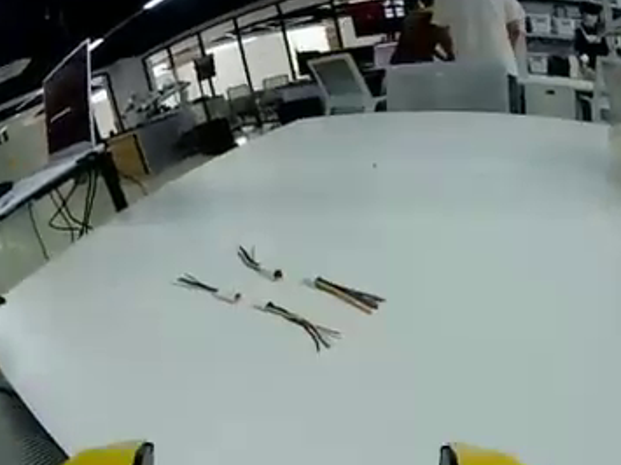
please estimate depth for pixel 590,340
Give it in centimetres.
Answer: approximately 20.8 cm
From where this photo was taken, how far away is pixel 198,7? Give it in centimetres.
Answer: approximately 469.5 cm
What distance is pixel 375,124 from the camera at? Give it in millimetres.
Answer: approximately 1002 mm
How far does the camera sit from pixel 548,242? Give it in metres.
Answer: approximately 0.333 m
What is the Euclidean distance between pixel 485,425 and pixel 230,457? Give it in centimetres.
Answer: approximately 15.4 cm
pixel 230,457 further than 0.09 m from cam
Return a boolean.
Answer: true
